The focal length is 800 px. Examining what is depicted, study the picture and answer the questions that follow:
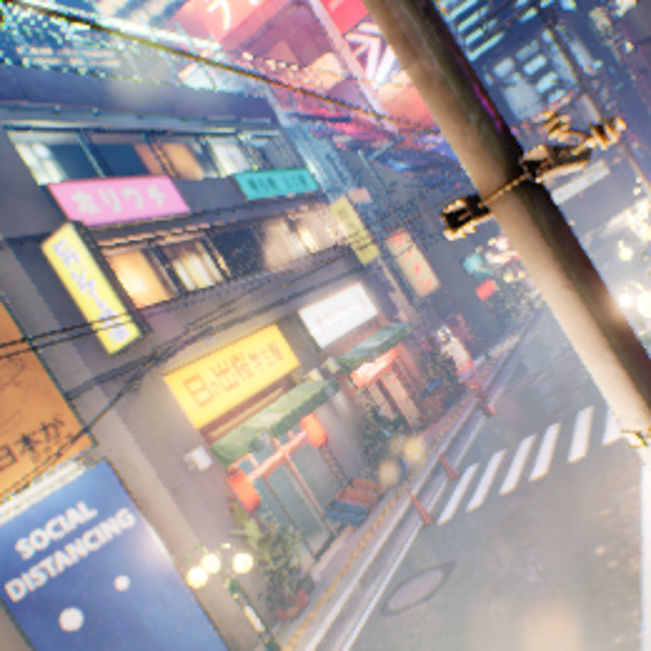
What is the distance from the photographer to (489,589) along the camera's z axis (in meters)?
11.3

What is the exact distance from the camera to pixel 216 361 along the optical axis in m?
18.6

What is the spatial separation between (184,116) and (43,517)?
44.2 ft

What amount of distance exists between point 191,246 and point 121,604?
1015 centimetres

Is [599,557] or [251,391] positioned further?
[251,391]

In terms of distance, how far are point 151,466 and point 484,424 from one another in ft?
35.4

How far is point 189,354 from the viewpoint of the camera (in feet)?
58.0

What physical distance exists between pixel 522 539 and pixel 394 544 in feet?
14.5

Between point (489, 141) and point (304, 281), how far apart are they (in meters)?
21.6

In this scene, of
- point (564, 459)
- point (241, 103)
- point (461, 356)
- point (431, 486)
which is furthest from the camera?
point (461, 356)

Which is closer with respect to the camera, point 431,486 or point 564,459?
point 564,459

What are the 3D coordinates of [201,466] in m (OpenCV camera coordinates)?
(-2.38, 2.79, 15.53)

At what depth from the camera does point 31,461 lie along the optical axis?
14111 mm

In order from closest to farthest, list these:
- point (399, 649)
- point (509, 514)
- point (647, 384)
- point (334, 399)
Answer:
point (647, 384) → point (399, 649) → point (509, 514) → point (334, 399)

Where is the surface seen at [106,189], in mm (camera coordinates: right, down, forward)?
(-4831, -2975, 18198)

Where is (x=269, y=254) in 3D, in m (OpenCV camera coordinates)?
(-1.69, -2.13, 24.95)

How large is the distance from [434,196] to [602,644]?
33031 mm

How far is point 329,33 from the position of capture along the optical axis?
61.8 meters

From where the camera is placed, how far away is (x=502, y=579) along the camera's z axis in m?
11.4

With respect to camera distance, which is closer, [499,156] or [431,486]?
[499,156]

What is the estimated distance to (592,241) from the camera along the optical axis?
6526 centimetres

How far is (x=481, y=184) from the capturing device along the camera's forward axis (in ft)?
9.12

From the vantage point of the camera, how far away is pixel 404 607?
41.6ft
